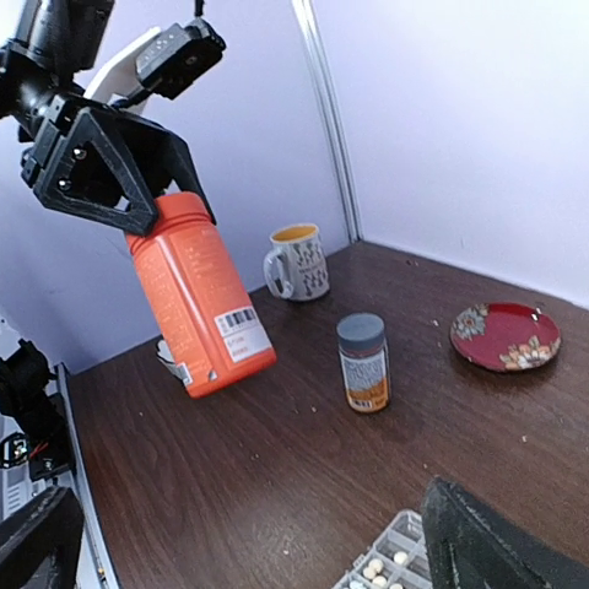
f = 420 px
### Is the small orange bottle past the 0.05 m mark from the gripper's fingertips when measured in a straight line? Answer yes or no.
Yes.

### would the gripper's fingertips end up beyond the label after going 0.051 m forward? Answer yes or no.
No.

